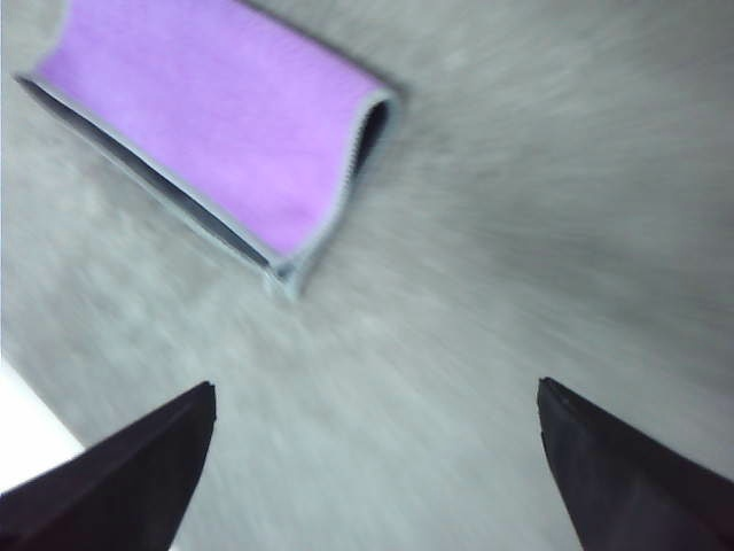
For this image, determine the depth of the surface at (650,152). 20.2 cm
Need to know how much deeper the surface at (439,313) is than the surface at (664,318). 3.7 cm
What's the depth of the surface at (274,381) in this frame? 26.8 cm
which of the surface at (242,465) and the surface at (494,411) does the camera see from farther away The surface at (242,465)
